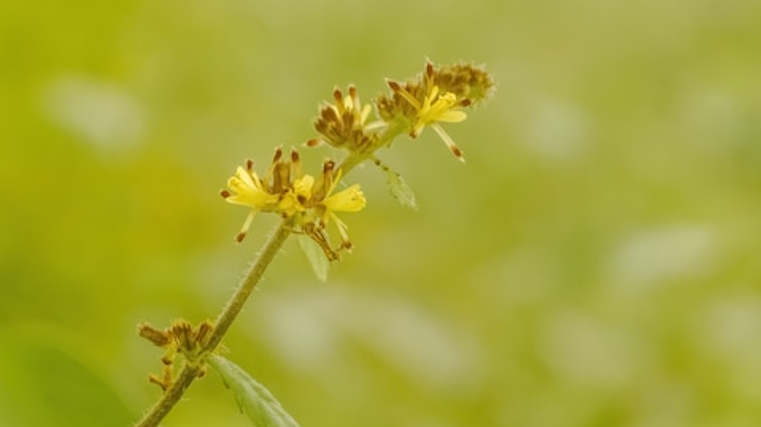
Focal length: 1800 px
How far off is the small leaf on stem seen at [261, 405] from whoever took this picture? 29.9 centimetres.
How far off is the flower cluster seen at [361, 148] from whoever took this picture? 30.8 centimetres.
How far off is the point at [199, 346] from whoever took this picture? 29.5 centimetres.
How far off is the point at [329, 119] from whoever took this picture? 30.6 centimetres.
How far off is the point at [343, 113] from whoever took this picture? 30.8 centimetres.
